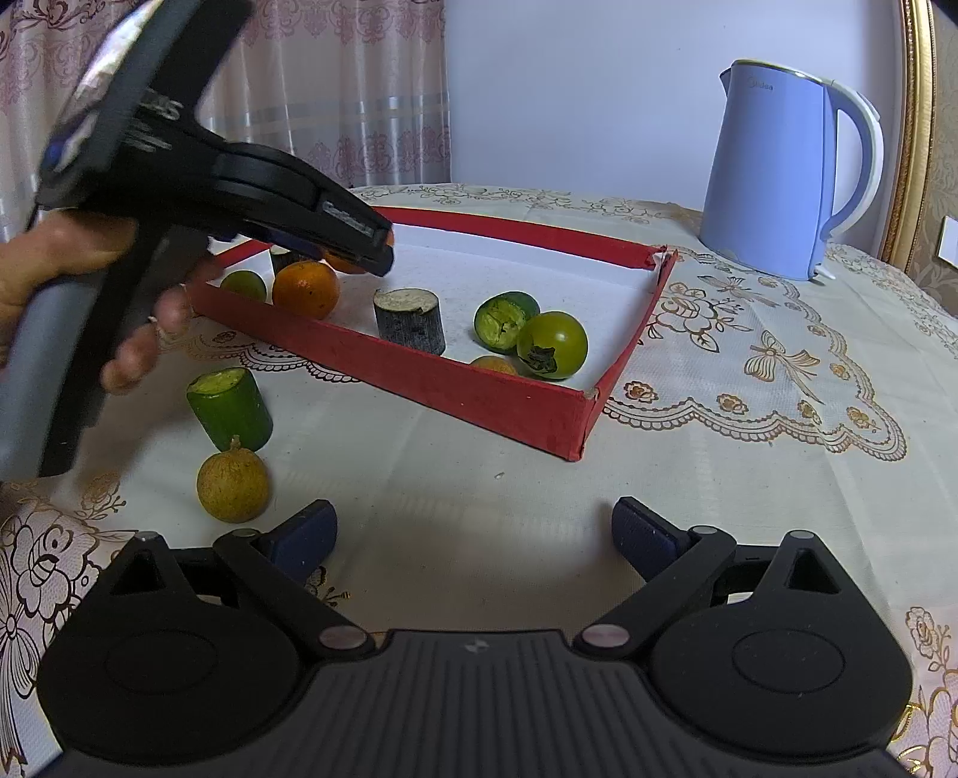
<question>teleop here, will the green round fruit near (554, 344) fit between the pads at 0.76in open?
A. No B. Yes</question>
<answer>A.</answer>
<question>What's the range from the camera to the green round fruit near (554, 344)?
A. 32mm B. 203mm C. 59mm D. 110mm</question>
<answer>B.</answer>
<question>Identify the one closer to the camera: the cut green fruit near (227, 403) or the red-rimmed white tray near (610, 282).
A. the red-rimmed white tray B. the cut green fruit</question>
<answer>B.</answer>
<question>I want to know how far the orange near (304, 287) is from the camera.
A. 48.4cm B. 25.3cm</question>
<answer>B.</answer>
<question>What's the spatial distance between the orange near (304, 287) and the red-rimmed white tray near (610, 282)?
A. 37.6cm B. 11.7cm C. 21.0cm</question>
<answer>C.</answer>
